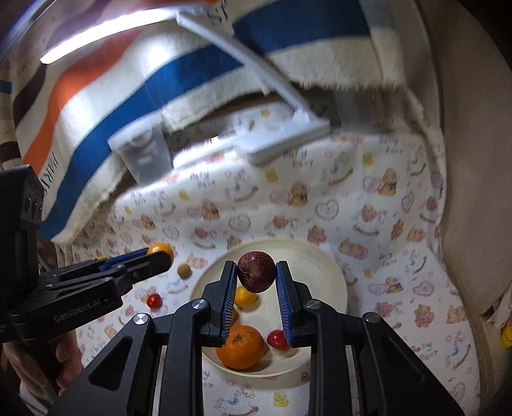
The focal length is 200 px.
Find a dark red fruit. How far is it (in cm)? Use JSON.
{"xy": [256, 266], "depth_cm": 11.5}
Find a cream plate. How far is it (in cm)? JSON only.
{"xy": [312, 268], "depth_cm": 24.9}
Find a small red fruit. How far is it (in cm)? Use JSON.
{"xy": [153, 302], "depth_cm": 25.8}
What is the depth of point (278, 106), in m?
0.300
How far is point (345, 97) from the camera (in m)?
0.211
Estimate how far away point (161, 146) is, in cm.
28.7
